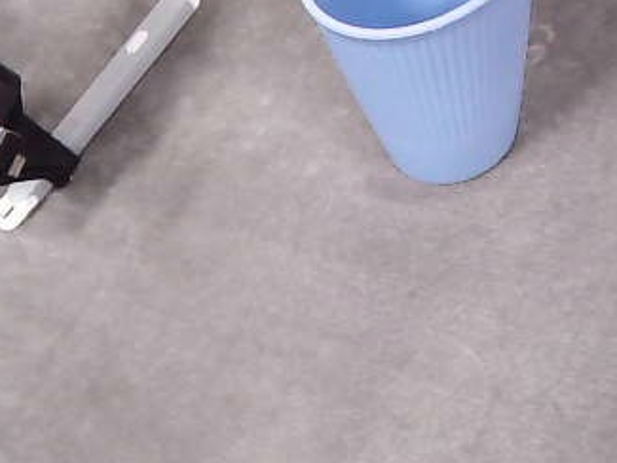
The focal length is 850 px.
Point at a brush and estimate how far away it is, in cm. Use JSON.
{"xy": [130, 63], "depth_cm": 45.3}
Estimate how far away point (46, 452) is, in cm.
39.0
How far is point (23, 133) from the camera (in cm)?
41.2
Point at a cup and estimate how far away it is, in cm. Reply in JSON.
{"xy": [424, 25], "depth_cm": 27.8}
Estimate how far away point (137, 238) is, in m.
0.424
